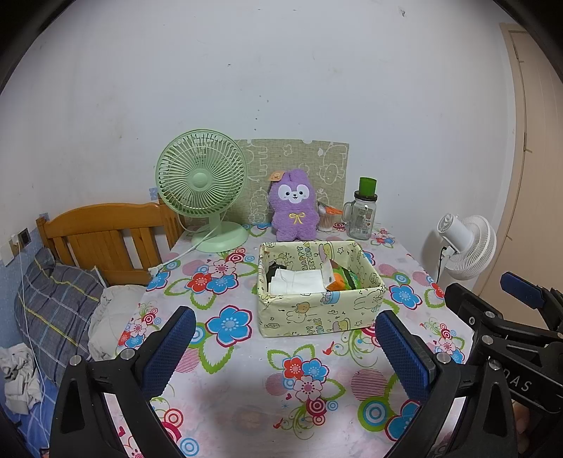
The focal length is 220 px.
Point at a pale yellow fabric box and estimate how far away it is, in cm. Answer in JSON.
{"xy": [288, 315], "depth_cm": 30.2}
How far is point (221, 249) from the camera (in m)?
0.58
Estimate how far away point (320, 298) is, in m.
0.29
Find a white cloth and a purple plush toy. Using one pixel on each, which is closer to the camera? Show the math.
White cloth: pixel (286, 282), depth ≈ 33.0 cm
Purple plush toy: pixel (292, 196), depth ≈ 60.7 cm
Comparison: 33.0 < 60.7
Closer: white cloth
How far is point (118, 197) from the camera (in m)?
0.62
